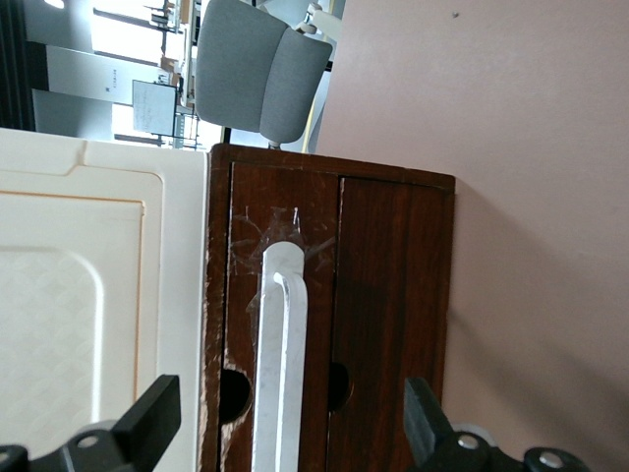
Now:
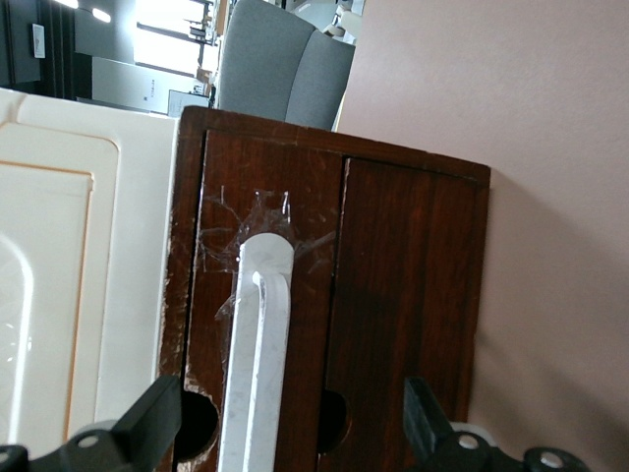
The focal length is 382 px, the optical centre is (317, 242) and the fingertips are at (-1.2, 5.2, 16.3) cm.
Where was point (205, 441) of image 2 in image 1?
[242, 406]
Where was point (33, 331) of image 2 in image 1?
[106, 330]
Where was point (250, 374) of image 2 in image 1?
[279, 352]
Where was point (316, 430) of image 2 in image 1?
[327, 393]
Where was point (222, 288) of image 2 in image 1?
[250, 287]
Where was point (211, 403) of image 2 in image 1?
[246, 377]
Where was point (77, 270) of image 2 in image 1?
[135, 280]
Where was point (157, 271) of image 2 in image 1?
[198, 277]
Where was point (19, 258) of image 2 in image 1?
[91, 272]
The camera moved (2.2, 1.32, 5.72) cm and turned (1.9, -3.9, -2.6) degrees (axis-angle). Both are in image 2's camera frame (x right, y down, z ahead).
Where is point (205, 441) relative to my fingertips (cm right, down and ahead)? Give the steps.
Same point in image 1: (242, 406)
Lens distortion: small
Corrected for the turn = (242, 406) rotated by (-1.9, 3.9, 2.6) degrees = (260, 416)
Parallax in x = 260 - 205 = 55 px
Pixels from centre = 260 - 317 = -57 px
Depth = (focal length · move right - pixels from centre · move ahead) / parallax = (382 · 2.2 - (-57) · 5.72) / 55 = (840.4 - (-326.04)) / 55 = 1166.44 / 55 = 21.2 cm
Right of the camera = (x - centre x) · depth / focal length = (205 - 317) · 21.2 / 382 = -6.2 cm
Down from the camera = (y - centre y) · depth / focal length = (441 - 242) · 21.2 / 382 = 11.0 cm
From the fingertips = (right, down, depth) - fingertips = (-6.2, 11.0, 21.2) - (-1.2, 5.2, 16.3) = (-5.0, 5.8, 4.9) cm
Between the fingers? no
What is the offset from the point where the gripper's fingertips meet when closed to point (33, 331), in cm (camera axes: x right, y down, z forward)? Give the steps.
Same point in image 1: (106, 330)
Lens distortion: small
Corrected for the turn = (106, 330) rotated by (-1.9, 3.9, 2.6) degrees = (133, 331)
Parallax in x = 133 - 33 = 100 px
Pixels from centre = 133 - 317 = -184 px
Depth = (focal length · move right - pixels from centre · move ahead) / parallax = (382 · 2.2 - (-184) · 5.72) / 100 = (840.4 - (-1052.48)) / 100 = 1892.88 / 100 = 18.9 cm
Right of the camera = (x - centre x) · depth / focal length = (33 - 317) · 18.9 / 382 = -14.1 cm
Down from the camera = (y - centre y) · depth / focal length = (331 - 242) · 18.9 / 382 = 4.4 cm
From the fingertips = (right, down, depth) - fingertips = (-14.1, 4.4, 18.9) - (-1.2, 5.2, 16.3) = (-12.9, -0.8, 2.6) cm
Between the fingers? no
